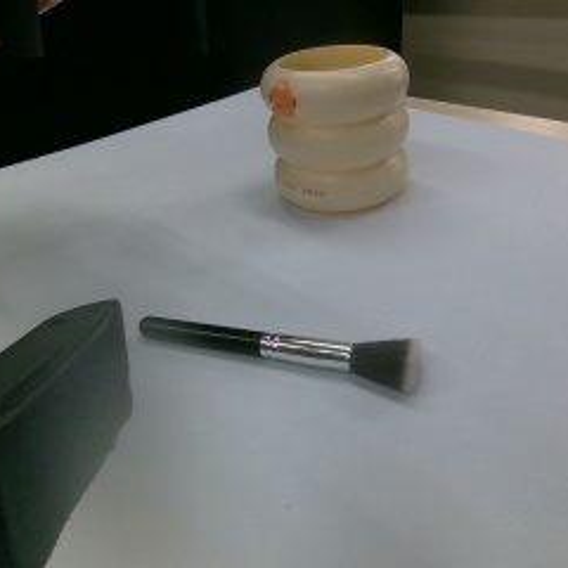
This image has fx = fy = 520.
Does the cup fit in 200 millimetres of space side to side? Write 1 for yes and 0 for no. 1
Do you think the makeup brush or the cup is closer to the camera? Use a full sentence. From the camera's viewpoint, the closer of the makeup brush and the cup is the makeup brush.
